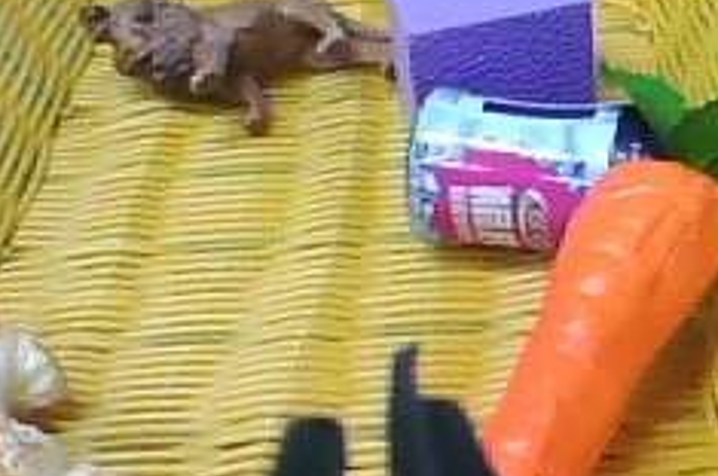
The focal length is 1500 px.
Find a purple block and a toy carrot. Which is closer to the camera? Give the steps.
Purple block: at (493, 10), depth ≈ 46.8 cm
Toy carrot: at (655, 233), depth ≈ 37.3 cm
Depths: 37.3 < 46.8
Closer: toy carrot
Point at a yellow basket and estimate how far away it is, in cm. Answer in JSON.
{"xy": [227, 285], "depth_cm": 45.7}
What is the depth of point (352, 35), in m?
0.558
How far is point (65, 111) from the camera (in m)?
0.547
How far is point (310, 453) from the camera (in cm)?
10.4
